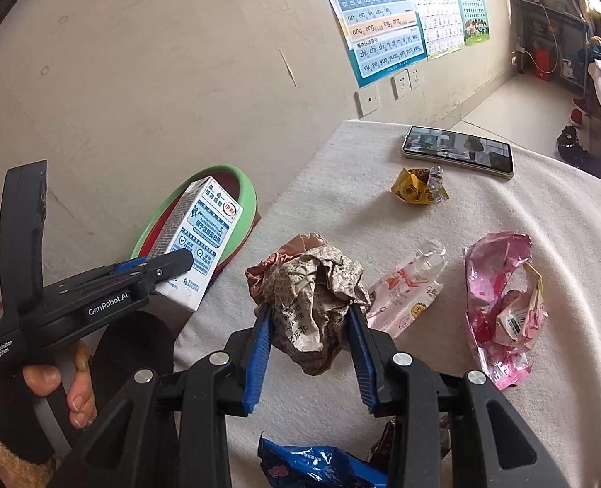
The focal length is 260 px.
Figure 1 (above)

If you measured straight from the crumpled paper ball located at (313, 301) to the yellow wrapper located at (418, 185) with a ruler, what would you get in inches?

8 in

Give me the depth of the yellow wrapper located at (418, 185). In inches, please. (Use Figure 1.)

10 in

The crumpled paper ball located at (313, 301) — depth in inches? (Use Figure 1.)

4 in

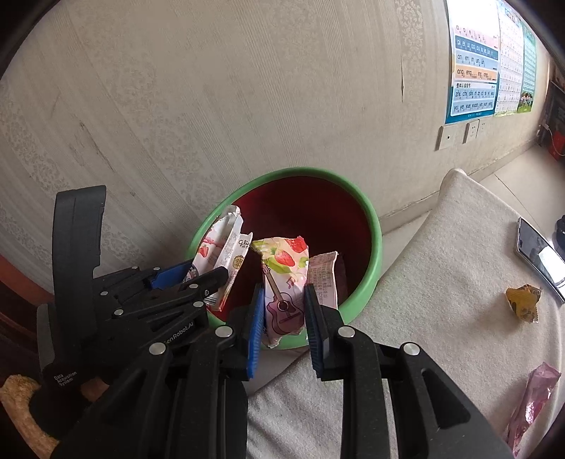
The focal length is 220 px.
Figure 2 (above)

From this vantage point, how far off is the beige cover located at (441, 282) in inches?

8 in

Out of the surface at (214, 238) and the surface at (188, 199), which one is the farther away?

The surface at (188, 199)

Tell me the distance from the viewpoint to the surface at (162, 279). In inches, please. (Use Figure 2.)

7 in

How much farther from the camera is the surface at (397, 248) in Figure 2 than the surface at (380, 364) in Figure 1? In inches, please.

25 in

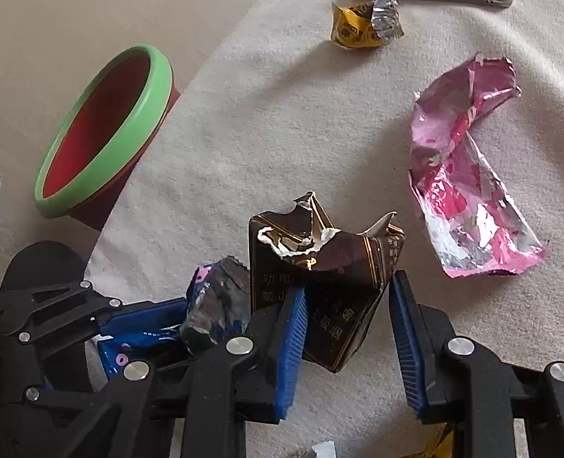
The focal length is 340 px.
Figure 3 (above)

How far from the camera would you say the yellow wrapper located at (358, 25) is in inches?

9 in

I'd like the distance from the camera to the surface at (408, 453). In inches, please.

6 in

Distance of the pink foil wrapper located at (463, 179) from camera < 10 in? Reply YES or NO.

YES

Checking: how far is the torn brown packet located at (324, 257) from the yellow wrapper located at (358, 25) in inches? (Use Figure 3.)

8 in

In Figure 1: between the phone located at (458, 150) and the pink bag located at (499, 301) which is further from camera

The phone

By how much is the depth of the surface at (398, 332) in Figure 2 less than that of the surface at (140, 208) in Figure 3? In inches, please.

5 in

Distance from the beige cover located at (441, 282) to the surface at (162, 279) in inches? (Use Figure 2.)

11 in

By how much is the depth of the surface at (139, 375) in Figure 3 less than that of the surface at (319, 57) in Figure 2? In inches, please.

8 in

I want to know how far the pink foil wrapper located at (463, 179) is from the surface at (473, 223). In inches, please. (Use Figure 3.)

1 in

